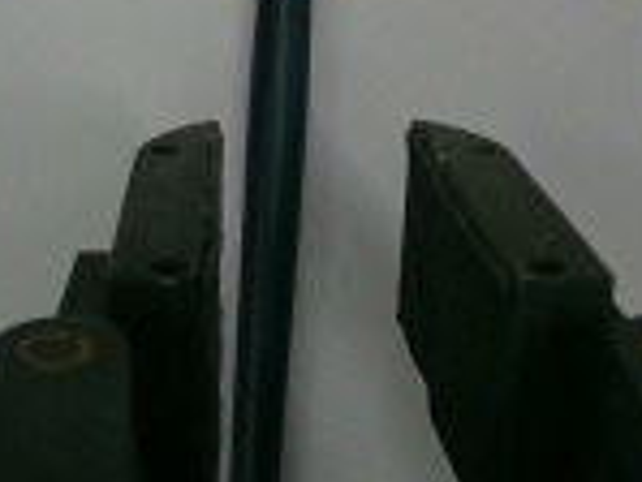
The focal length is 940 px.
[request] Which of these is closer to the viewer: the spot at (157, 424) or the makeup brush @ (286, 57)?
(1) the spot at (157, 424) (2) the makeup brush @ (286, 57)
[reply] 1
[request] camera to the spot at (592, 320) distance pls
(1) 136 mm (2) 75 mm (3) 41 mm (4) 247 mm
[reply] 2
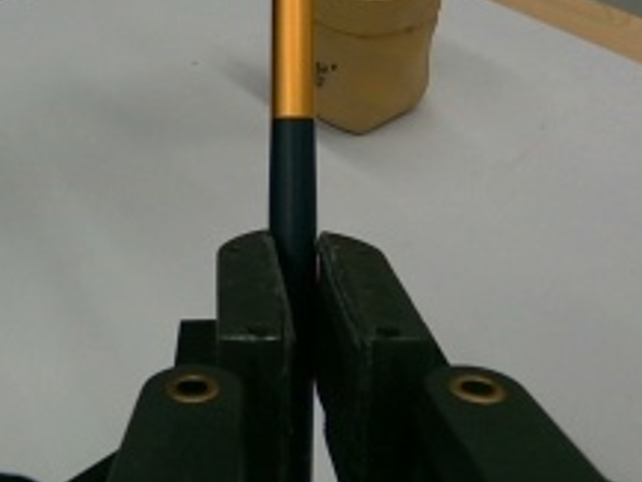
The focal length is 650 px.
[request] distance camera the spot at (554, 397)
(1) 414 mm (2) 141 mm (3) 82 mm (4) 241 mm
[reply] 4
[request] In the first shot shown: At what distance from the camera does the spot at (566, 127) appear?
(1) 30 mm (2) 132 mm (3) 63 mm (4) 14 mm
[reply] 2
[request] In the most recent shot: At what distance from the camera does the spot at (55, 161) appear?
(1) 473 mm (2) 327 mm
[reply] 2
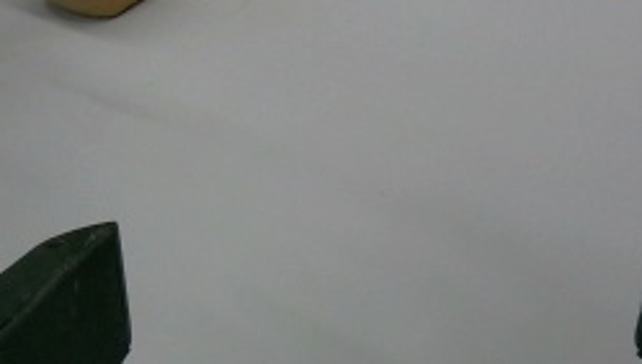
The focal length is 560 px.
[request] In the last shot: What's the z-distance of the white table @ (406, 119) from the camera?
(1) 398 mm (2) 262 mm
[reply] 2
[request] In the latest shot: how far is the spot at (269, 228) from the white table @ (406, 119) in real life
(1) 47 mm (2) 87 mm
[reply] 2
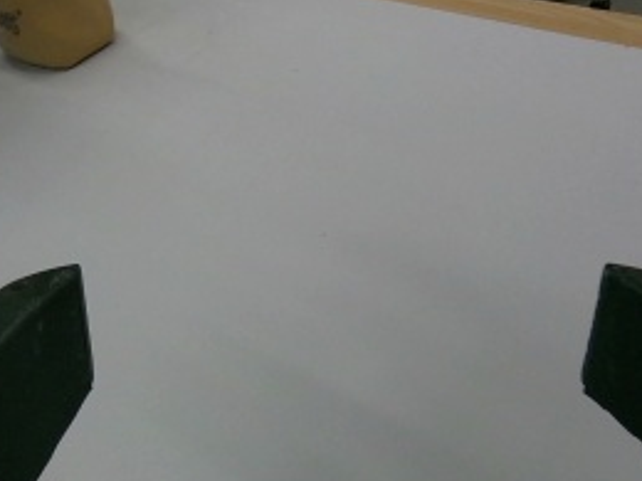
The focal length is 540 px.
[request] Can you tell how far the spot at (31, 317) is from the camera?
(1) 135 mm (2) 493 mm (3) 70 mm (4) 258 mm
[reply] 3
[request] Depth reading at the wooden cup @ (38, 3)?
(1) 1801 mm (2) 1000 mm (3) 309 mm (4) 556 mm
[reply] 3
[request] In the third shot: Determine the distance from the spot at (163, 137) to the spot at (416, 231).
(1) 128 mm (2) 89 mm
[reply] 1
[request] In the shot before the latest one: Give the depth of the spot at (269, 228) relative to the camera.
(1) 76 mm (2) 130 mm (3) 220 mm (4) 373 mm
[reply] 3
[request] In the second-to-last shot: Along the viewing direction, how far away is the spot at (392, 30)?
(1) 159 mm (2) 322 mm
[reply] 2
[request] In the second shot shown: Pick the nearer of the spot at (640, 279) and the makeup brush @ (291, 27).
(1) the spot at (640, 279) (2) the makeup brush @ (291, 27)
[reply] 2
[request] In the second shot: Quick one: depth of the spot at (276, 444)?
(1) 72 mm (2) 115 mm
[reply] 1
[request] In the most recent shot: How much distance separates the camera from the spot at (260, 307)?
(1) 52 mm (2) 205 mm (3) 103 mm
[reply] 2
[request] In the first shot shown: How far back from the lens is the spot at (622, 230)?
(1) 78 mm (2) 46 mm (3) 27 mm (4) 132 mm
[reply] 4
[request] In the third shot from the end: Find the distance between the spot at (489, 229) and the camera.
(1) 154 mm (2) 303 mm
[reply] 2
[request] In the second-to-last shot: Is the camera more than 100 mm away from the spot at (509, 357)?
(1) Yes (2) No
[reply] 1
